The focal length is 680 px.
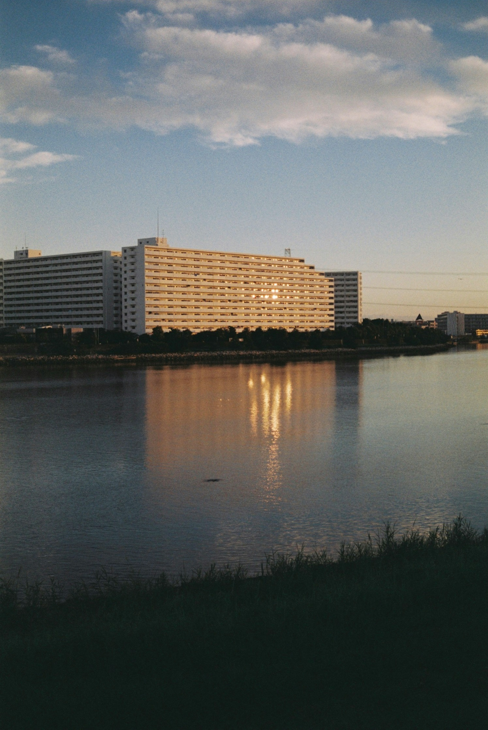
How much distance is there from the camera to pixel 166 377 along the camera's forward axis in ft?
253

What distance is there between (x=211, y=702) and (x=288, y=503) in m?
12.0

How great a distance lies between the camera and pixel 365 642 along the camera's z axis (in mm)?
6758

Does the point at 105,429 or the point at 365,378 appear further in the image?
the point at 365,378

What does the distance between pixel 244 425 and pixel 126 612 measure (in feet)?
88.8

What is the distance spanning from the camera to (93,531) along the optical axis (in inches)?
598

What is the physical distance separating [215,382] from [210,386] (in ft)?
17.7

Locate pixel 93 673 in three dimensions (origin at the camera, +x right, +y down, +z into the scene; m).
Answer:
(-1.42, 2.90, 6.40)

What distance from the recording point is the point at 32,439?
102 ft

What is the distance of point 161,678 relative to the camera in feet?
20.1

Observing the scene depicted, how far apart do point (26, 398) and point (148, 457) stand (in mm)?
28412

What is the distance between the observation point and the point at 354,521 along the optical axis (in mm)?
15438

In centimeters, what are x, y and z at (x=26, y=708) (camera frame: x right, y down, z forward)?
(-182, 289, 571)

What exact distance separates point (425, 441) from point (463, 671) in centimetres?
2295

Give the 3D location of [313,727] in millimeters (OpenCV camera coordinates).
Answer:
(528, 2766, 5195)

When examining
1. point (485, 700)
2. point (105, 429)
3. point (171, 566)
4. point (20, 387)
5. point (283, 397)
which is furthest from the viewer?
point (20, 387)

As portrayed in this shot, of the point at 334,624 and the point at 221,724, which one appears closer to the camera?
the point at 221,724

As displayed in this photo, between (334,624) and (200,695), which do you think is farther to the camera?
(334,624)

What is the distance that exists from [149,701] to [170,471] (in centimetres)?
1733

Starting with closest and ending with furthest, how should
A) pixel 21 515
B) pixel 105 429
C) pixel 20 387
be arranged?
pixel 21 515 < pixel 105 429 < pixel 20 387

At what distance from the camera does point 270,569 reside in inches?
434

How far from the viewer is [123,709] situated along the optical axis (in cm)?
562

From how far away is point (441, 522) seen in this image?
1505cm
